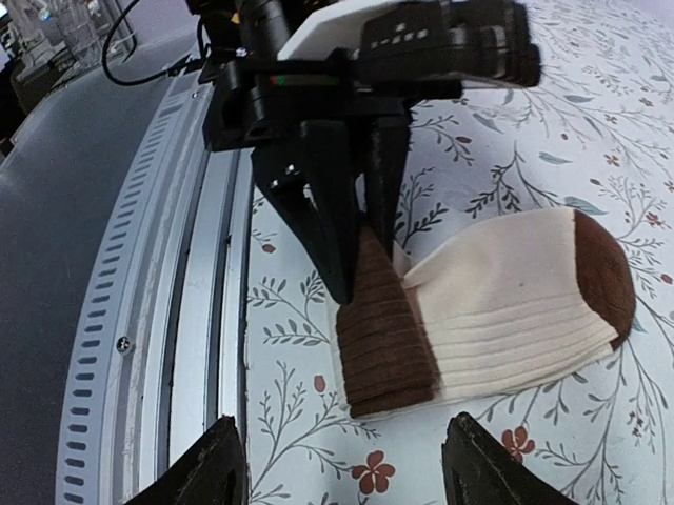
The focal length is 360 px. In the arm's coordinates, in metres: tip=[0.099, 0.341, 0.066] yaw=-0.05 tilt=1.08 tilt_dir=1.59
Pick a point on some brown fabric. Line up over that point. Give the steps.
Brown fabric: pixel (602, 267)
Spot straight below the gripper: (362, 449)
Gap right in the image ≈ 0.126 m
Gap up in the image ≈ 0.062 m
Image right, in the arm's axes = (cos(yaw), sin(yaw)) = (cos(-0.05), sin(-0.05)) = (0.999, -0.050)
Image up, in the arm's axes = (-sin(yaw), cos(yaw)) = (0.050, 0.999)
Move = gap right × image right + gap up × image up = 0.126 × (0.999, -0.050) + 0.062 × (0.050, 0.999) = (0.129, 0.056) m
New position = tip + move = (0.099, 0.341) + (0.129, 0.056) = (0.228, 0.397) m
Length of the move = √(0.129² + 0.056²) = 0.141 m
Lined up before the move (within 0.02 m)? 0.141 ≥ 0.02, so no
